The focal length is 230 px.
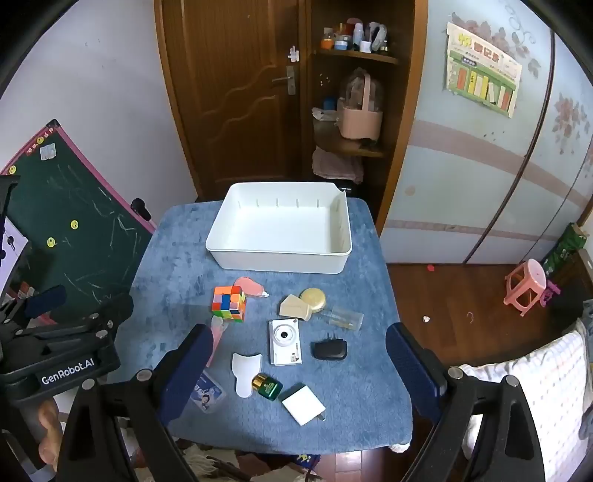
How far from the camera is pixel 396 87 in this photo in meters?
0.591

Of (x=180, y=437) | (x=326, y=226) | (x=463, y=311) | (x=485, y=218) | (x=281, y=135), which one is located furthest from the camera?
(x=281, y=135)

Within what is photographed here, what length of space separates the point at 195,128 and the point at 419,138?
1.332 m

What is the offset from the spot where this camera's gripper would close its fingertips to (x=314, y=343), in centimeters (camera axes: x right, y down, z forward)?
(2.7, 11.9, 28.8)

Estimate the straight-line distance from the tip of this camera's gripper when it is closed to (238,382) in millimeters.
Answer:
308

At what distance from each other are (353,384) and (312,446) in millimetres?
138

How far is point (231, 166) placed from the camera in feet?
4.855

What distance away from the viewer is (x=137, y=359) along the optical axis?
38.0cm

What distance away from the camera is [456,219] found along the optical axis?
1001 millimetres

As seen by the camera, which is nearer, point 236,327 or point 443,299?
point 236,327

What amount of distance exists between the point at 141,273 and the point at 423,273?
1.426 metres

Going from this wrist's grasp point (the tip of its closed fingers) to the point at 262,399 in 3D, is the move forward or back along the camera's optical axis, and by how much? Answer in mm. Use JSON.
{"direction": "forward", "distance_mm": 224}

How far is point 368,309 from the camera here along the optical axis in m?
0.457

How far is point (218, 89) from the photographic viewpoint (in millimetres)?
1015

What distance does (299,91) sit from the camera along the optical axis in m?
1.050

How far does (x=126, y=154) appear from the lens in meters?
0.788

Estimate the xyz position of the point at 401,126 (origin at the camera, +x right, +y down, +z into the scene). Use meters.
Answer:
(0.358, -0.477, 0.644)

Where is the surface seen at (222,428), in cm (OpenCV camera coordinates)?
(-14.0, 29.8, 31.3)

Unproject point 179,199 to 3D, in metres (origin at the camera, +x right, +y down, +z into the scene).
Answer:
(-0.836, -0.433, 1.384)

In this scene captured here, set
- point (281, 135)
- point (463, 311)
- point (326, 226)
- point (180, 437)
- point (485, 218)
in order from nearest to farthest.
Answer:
point (180, 437), point (326, 226), point (485, 218), point (463, 311), point (281, 135)

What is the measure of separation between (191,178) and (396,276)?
158.0 centimetres

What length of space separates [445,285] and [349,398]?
1206 mm

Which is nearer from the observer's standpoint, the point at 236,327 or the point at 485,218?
the point at 236,327

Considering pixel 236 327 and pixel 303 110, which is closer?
pixel 236 327

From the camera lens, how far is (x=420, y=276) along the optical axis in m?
1.275

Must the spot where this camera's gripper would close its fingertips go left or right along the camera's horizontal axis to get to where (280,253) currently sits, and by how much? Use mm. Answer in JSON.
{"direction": "left", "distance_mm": 38}

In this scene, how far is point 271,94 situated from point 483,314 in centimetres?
187.3
